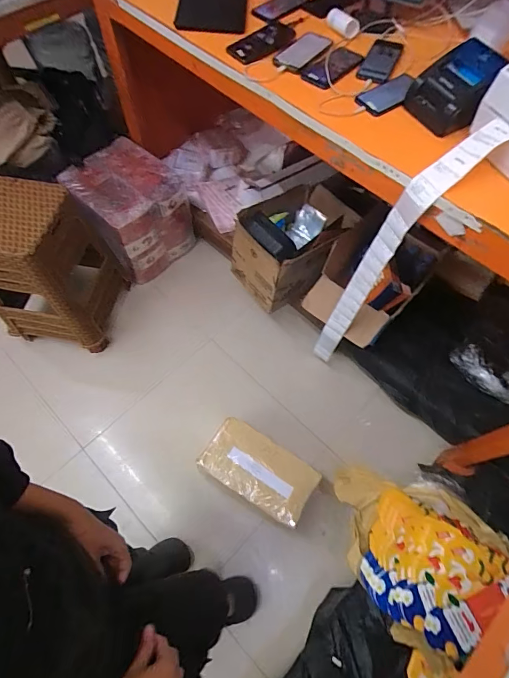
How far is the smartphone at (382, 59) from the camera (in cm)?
95.5
